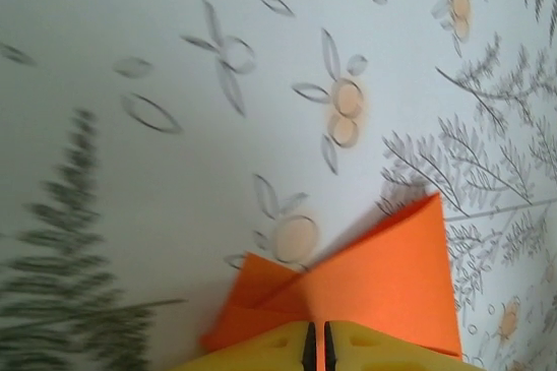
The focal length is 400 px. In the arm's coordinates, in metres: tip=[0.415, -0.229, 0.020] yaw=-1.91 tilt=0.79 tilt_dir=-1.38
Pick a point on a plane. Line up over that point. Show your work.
Plane: at (389, 273)
Where the gripper would land: (306, 331)
Gap right in the image ≈ 0.028 m
Gap up in the image ≈ 0.010 m
Image right, in the arm's axes = (cos(yaw), sin(yaw)) = (cos(-1.91), sin(-1.91)) = (-0.333, -0.943)
Image up, in the arm's axes = (-sin(yaw), cos(yaw)) = (0.943, -0.333)
Move = gap right * image right + gap up * image up = 0.028 * (-0.333, -0.943) + 0.010 * (0.943, -0.333) = (0.000, -0.030) m
Target = tip + move = (0.415, -0.229) + (0.000, -0.030) = (0.415, -0.259) m
Length of the move = sqrt(0.000^2 + (-0.030)^2) = 0.030 m
Lined up before the move (within 0.02 m)? 0.030 >= 0.02, so no
